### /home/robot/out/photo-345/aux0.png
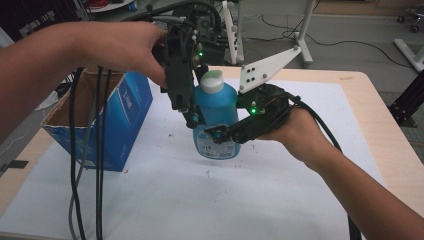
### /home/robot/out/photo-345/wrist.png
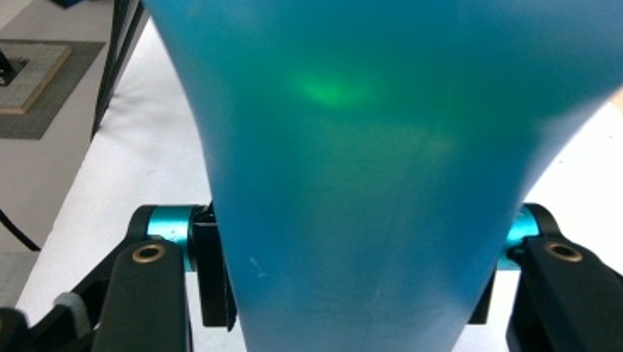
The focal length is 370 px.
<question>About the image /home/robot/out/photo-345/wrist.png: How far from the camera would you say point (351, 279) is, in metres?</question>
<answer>0.062 meters</answer>
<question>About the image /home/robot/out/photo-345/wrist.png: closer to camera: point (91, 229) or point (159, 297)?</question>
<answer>Point (159, 297)</answer>
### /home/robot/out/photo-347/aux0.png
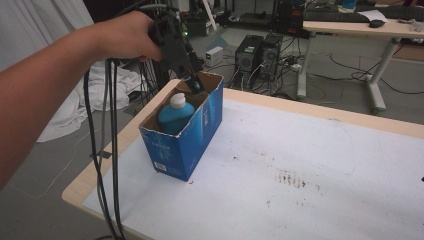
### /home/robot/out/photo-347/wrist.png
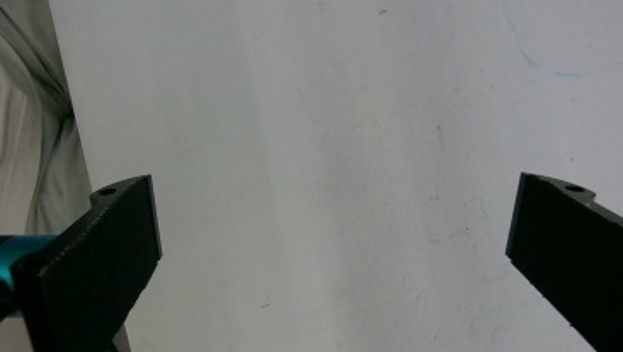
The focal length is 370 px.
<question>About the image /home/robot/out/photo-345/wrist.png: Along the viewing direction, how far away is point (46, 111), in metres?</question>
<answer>1.301 meters</answer>
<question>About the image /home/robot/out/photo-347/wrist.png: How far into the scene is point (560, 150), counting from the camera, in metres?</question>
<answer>0.239 meters</answer>
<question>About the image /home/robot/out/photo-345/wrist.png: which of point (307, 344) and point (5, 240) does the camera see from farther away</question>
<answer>Point (5, 240)</answer>
